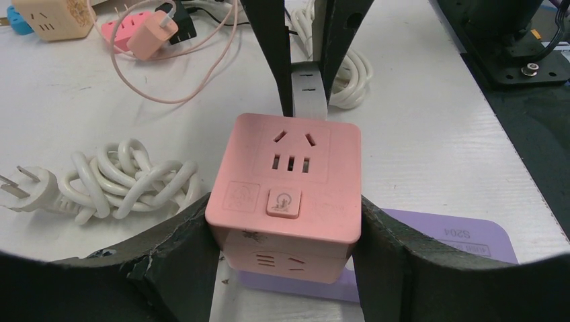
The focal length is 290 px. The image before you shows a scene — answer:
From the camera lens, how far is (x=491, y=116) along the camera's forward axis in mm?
280

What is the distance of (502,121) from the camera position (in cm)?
27.5

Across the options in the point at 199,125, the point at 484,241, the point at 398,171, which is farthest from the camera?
the point at 199,125

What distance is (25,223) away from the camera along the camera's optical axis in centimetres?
23.3

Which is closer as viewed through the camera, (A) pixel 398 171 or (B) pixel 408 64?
(A) pixel 398 171

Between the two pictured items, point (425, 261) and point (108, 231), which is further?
point (108, 231)

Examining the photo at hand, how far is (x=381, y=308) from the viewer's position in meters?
0.09

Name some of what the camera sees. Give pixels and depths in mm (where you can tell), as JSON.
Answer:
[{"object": "coiled white cable", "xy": [128, 178]}, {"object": "white plug", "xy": [309, 90], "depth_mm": 163}]

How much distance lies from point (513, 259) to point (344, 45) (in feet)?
0.52

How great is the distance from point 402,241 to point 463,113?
25.6 centimetres

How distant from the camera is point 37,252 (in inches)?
8.58

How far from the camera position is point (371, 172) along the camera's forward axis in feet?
0.83

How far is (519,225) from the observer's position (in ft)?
0.70

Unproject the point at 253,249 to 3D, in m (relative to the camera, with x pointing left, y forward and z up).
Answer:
(0.015, 0.123, -0.037)

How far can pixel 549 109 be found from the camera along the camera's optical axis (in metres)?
0.28

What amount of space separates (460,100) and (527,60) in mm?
86

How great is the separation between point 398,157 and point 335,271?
0.520 ft

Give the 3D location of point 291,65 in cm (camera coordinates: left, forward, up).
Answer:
(-0.1, 16.8, 5.6)
